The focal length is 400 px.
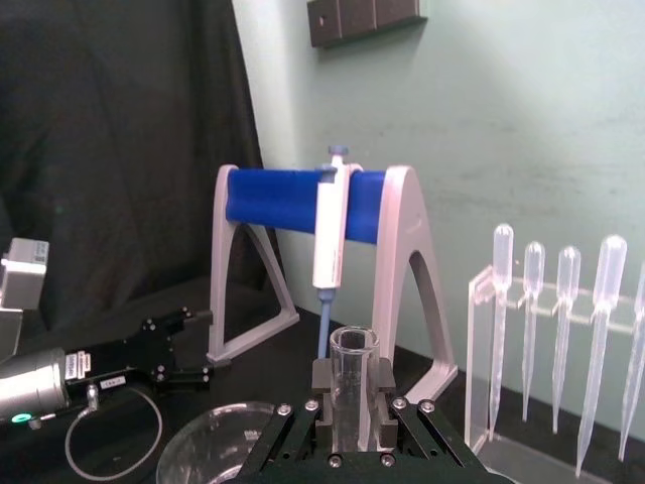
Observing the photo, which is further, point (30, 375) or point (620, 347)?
point (620, 347)

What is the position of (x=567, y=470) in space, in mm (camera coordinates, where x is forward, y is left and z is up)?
(352, -220, -204)

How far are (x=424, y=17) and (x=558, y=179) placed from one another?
36.1 cm

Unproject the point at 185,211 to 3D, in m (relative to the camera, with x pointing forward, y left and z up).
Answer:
(0.866, 0.296, 0.069)

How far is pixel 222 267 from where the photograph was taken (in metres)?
0.560

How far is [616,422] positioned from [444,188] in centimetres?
49.4

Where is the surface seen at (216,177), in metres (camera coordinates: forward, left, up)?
(0.901, 0.240, 0.147)

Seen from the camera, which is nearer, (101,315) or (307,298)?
(101,315)

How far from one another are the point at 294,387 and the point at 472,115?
0.541 m

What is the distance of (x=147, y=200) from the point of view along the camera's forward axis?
80.7cm

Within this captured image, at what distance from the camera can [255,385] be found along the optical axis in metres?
0.532

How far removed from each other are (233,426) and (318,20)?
0.791 meters

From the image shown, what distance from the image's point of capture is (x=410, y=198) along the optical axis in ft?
1.192

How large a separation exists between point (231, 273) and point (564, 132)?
0.739 metres

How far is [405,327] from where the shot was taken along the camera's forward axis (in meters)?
0.960

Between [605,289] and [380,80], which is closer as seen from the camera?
[605,289]

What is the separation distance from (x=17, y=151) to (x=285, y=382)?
1.907 ft

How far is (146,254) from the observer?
0.825 meters

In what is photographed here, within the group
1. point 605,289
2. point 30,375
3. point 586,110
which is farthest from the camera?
point 586,110

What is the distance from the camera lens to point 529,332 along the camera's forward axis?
1.035ft

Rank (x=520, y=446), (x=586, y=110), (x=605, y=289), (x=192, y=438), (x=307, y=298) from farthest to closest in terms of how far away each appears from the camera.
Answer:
(x=307, y=298), (x=586, y=110), (x=520, y=446), (x=192, y=438), (x=605, y=289)

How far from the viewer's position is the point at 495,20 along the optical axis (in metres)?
0.627

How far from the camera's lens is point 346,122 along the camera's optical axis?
0.893 meters
